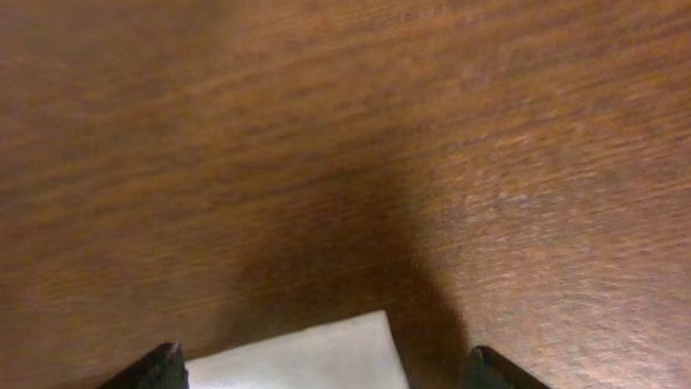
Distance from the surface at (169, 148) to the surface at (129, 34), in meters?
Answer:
The distance is about 0.035 m.
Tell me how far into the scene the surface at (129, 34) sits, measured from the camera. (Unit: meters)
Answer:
The surface at (129, 34) sits about 0.119 m away.
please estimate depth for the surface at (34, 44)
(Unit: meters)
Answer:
Estimated at 0.121 m.
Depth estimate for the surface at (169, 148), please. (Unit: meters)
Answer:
Depth: 0.115 m.
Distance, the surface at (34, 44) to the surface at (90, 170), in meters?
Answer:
0.041 m or so.
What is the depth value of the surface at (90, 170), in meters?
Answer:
Looks like 0.117 m.
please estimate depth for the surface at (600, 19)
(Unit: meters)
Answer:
Approximately 0.109 m.
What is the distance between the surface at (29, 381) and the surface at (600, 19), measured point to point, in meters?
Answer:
It comes to 0.174 m.
